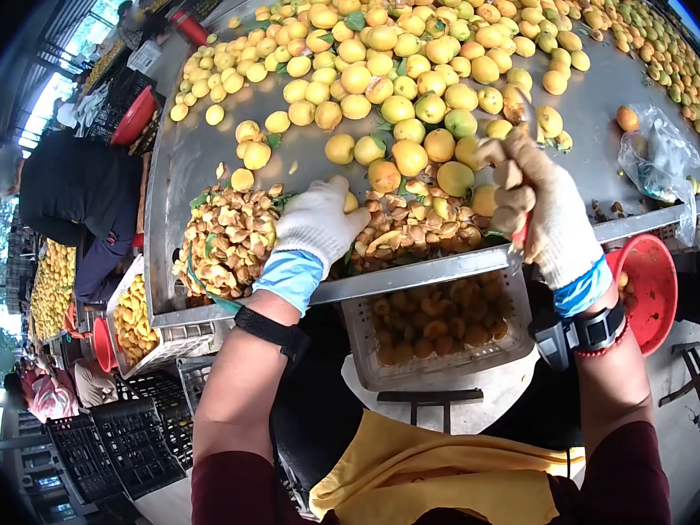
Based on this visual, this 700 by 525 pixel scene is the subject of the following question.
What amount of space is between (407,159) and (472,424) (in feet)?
2.603

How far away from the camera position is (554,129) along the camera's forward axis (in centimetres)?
28.8

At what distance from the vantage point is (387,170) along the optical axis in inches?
13.78

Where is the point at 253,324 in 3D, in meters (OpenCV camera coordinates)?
(-0.098, 0.062, 0.256)

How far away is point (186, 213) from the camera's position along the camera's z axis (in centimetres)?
53.3

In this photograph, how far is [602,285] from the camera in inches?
6.17

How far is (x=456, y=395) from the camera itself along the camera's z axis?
68.1 centimetres

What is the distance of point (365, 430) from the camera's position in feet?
1.133

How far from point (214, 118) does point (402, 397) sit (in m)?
0.910

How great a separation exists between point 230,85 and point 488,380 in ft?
3.543

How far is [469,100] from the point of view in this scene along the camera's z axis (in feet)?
1.095

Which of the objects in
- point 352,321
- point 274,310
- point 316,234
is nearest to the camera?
point 274,310

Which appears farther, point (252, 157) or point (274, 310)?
point (252, 157)

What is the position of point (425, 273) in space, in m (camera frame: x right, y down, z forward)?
(0.088, 0.013, 0.308)

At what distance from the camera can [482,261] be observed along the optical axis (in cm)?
28.7

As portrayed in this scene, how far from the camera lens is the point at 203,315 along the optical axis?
0.418 meters

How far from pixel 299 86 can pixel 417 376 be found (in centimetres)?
59.9

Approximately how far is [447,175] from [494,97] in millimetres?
173

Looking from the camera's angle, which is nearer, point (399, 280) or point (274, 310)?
point (274, 310)

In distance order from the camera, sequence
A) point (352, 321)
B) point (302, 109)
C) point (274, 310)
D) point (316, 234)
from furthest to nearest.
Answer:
point (352, 321)
point (302, 109)
point (316, 234)
point (274, 310)

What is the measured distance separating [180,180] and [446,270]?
0.632 m

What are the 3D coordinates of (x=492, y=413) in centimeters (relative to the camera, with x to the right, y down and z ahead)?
(44.2, 47.3, 66.0)

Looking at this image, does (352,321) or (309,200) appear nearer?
(309,200)
